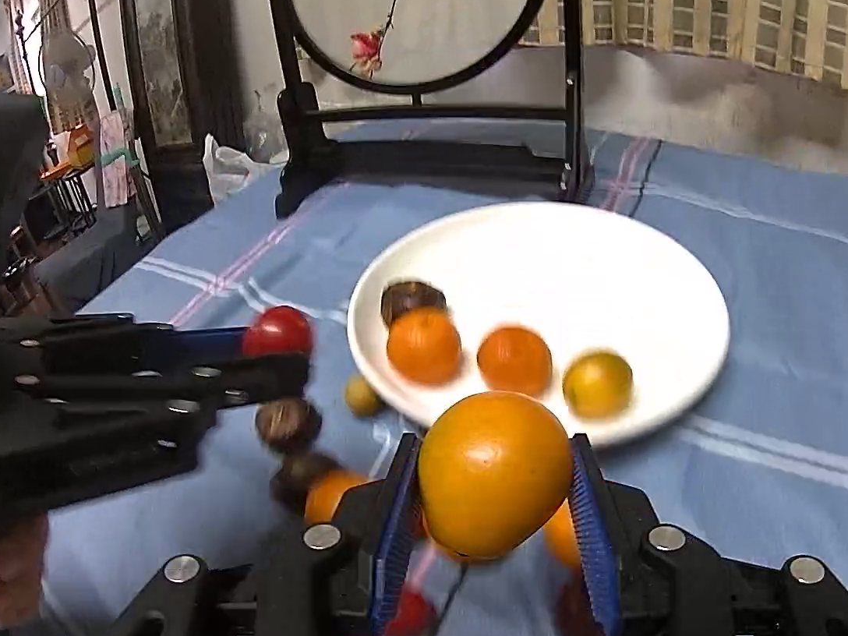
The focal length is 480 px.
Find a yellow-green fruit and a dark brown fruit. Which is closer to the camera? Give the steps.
Yellow-green fruit: pixel (599, 377), depth: about 25.0 cm
Dark brown fruit: pixel (404, 296), depth: about 32.5 cm
Compare the depths: 25.0 < 32.5
Closer to the camera: yellow-green fruit
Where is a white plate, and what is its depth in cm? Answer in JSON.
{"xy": [591, 278], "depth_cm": 37.4}
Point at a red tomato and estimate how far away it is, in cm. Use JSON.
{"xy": [279, 331], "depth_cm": 17.6}
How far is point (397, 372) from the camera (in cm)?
28.6
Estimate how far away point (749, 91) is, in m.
0.874
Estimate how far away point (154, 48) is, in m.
1.173
